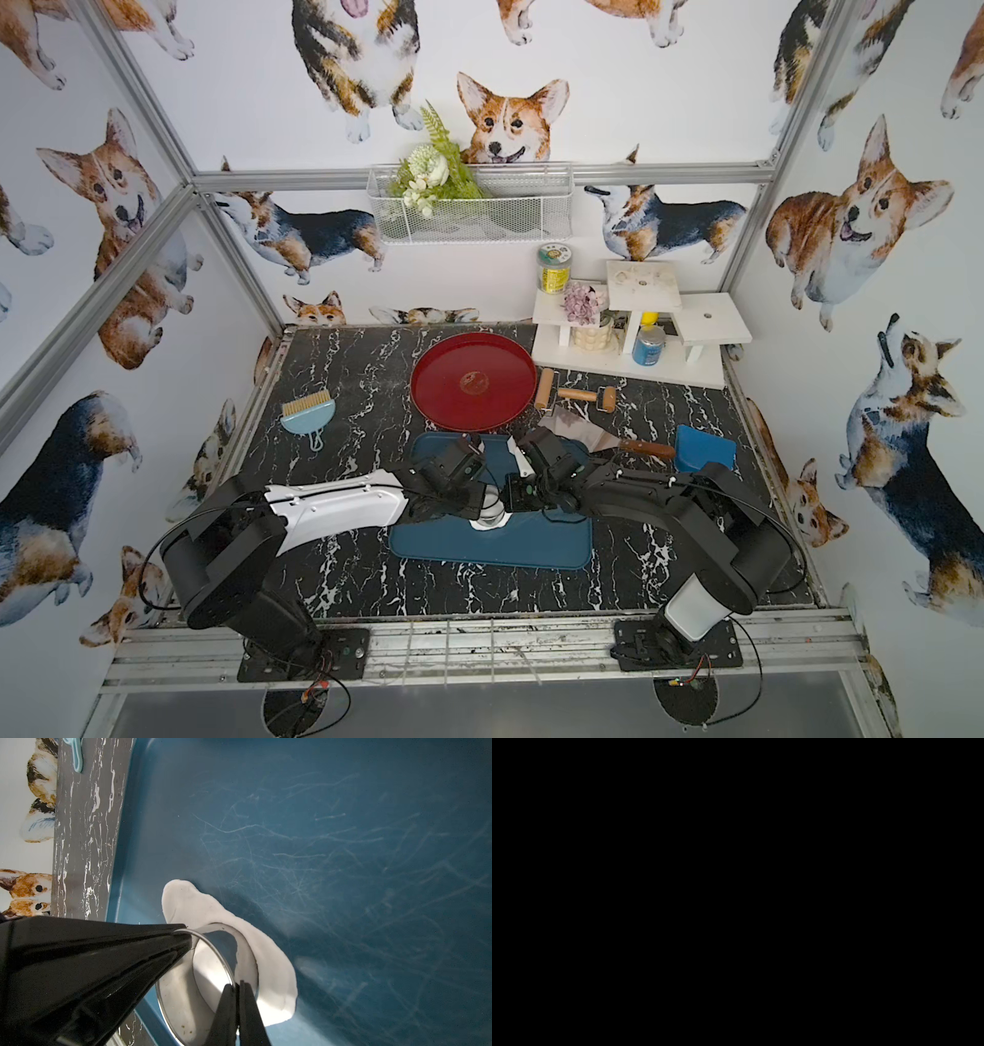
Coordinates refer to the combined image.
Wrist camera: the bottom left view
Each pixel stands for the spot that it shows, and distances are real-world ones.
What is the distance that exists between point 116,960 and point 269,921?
0.293 feet

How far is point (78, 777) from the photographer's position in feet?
1.052

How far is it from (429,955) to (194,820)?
16.6 cm

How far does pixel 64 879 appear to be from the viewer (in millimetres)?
400

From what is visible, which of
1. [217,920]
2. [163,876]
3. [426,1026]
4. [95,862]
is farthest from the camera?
[95,862]

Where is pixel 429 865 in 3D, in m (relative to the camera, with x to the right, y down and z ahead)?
(0.082, -0.011, 0.074)

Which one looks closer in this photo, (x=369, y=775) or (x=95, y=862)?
(x=369, y=775)

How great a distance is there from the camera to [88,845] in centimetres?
30.5

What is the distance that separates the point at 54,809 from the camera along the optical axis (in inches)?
17.84

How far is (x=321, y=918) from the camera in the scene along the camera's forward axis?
0.099 m

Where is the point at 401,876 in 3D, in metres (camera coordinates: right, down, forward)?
(0.075, -0.008, 0.079)

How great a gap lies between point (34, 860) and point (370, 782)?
0.702m

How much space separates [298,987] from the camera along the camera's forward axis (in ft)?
0.368

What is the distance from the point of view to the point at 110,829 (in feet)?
0.825

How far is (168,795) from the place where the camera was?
166 millimetres

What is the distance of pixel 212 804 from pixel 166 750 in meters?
0.083

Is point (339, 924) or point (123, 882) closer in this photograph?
point (339, 924)
